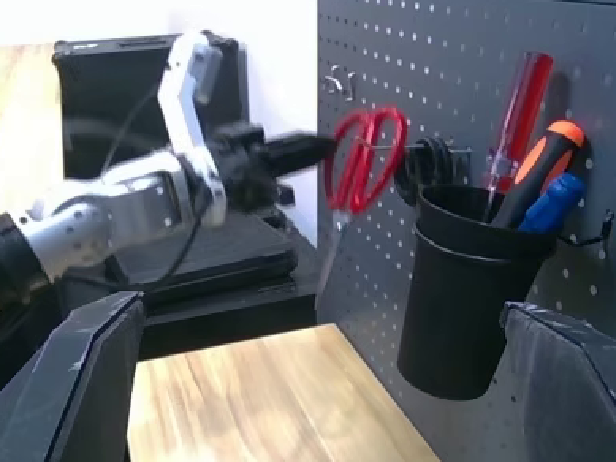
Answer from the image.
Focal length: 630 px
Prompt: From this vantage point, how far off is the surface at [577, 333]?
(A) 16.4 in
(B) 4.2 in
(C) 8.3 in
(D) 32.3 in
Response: (B) 4.2 in

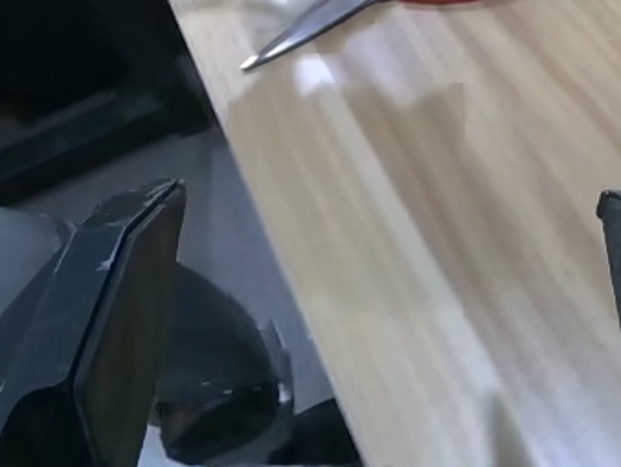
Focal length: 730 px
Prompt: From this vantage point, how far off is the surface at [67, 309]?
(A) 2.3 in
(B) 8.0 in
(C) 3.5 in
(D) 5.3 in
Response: (C) 3.5 in

